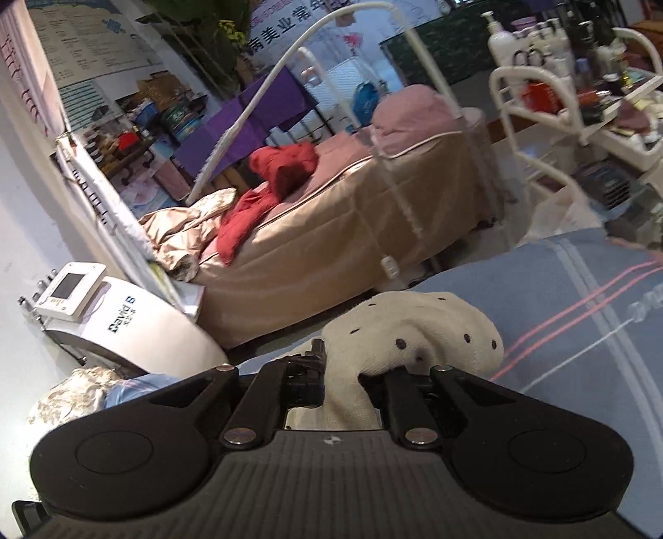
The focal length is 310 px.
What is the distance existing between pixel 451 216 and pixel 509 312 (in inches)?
35.06

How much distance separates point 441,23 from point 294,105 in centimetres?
204.9

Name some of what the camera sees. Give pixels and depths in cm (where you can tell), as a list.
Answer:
- red garment (286, 166): 107.4 cm
- tan-covered treatment bed (332, 232): 111.4 cm
- white trolley (580, 104)
- crumpled gold cover (182, 228): 135.1 cm
- white machine (124, 324): 101.1 cm

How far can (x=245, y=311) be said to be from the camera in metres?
1.36

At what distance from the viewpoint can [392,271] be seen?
1180 mm

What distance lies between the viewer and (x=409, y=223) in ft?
3.55

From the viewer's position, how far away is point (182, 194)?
2.03 m

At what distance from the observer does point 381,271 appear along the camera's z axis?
121.2cm

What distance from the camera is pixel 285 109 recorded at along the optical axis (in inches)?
68.57

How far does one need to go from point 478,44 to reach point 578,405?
11.423 feet

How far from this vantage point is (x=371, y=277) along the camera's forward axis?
48.42 inches

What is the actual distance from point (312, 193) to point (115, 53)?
2675 millimetres

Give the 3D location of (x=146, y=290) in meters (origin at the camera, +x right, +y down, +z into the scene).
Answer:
(-0.818, 0.093, 1.189)

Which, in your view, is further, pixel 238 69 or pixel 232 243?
pixel 238 69

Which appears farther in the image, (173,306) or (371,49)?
(371,49)

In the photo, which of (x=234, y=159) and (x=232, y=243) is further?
(x=234, y=159)

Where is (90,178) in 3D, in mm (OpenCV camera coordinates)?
(-1060, -397, 1005)

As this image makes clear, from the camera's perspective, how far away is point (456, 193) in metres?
1.05
